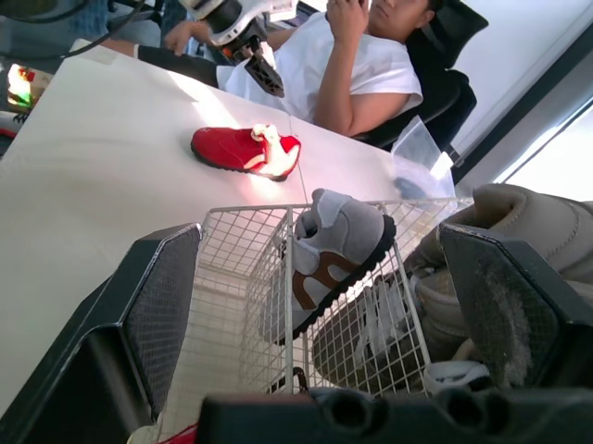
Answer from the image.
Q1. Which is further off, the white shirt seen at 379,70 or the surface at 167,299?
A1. the white shirt seen at 379,70

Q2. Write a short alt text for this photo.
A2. A view between two dark gripper jaws of shoes in and around a white wire basket, with a person seated across a white table.

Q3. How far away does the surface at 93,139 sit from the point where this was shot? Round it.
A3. 45 centimeters

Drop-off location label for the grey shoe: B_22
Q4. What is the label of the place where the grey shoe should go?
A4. The grey shoe should go to B_22.

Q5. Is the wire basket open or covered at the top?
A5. The wire basket is open at the top.

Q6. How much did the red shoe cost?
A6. The photo doesn't show what the red shoe cost, so I can't tell.

